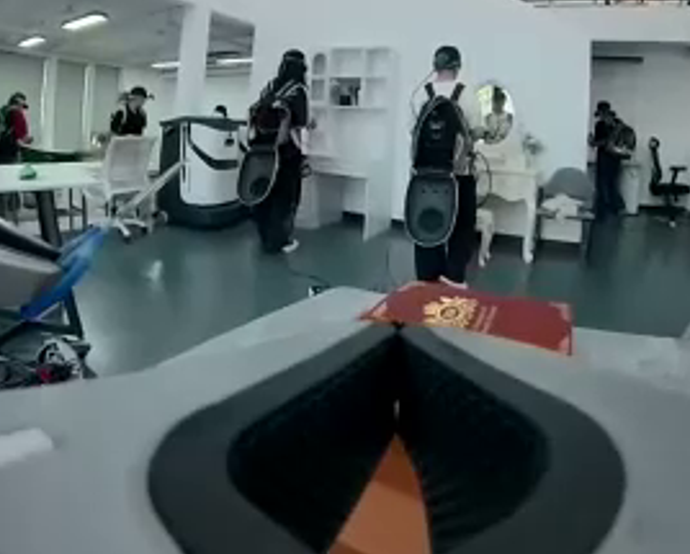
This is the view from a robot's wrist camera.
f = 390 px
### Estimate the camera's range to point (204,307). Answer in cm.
233.6 centimetres

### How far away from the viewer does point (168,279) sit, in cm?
264.1 centimetres

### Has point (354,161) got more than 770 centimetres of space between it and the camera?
no

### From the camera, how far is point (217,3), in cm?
369.7 centimetres

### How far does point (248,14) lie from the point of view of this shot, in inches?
160.2 inches

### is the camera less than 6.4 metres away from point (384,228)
yes

